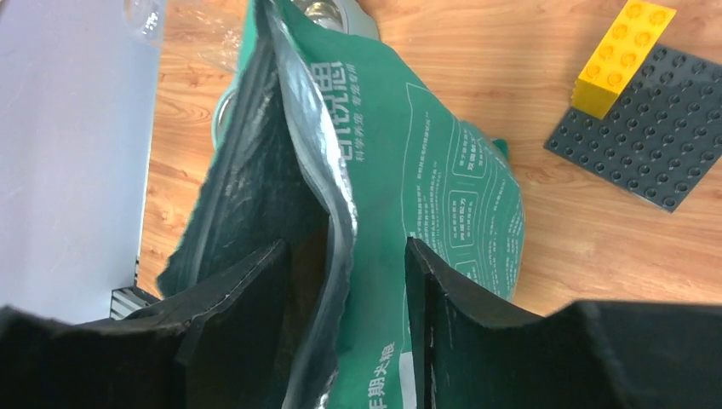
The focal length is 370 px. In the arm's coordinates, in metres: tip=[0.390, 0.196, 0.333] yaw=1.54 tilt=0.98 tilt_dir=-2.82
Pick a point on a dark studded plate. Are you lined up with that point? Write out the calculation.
Dark studded plate: pixel (650, 148)
Where the gripper would land if lowered vertically: (477, 220)
Gap right in the picture ~ 0.162 m
Gap up in the picture ~ 0.071 m
Picture right, in the arm's axes = (cos(yaw), sin(yaw)) = (cos(1.54), sin(1.54)) = (0.031, 1.000)
Picture up, in the arm's axes = (-sin(yaw), cos(yaw)) = (-1.000, 0.031)
Move = gap right * picture right + gap up * picture up = 0.162 * (0.031, 1.000) + 0.071 * (-1.000, 0.031) = (-0.066, 0.164) m
New position = tip + move = (0.390, 0.196) + (-0.066, 0.164) = (0.324, 0.360) m
Length of the move = sqrt((-0.066)**2 + 0.164**2) = 0.177 m
Lined up (within 0.02 m)? 0.177 >= 0.02, so no
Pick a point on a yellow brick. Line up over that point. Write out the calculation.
Yellow brick: pixel (643, 20)
Where the gripper would land if lowered vertically: (477, 220)
Gap right in the picture ~ 0.138 m
Gap up in the picture ~ 0.152 m
Picture right, in the arm's axes = (cos(yaw), sin(yaw)) = (cos(1.54), sin(1.54)) = (0.031, 1.000)
Picture up, in the arm's axes = (-sin(yaw), cos(yaw)) = (-1.000, 0.031)
Move = gap right * picture right + gap up * picture up = 0.138 * (0.031, 1.000) + 0.152 * (-1.000, 0.031) = (-0.148, 0.143) m
New position = tip + move = (0.390, 0.196) + (-0.148, 0.143) = (0.242, 0.339) m
Length of the move = sqrt((-0.148)**2 + 0.143**2) = 0.206 m
Lined up before the move (within 0.02 m)? 0.206 >= 0.02, so no
